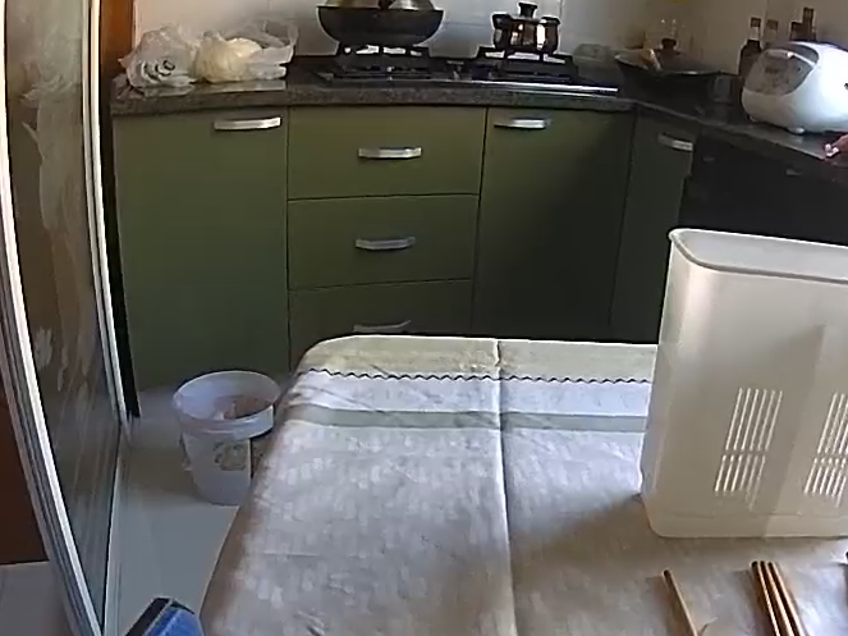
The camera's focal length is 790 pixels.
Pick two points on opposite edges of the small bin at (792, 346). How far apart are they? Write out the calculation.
Actual span ≈ 16.5 cm
Edges: (772, 535), (812, 242)
Apparent span = sqrt((812 - 772)^2 + (535 - 242)^2) = 296 px
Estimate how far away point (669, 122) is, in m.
1.783
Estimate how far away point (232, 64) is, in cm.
168.7
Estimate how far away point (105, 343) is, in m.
1.546
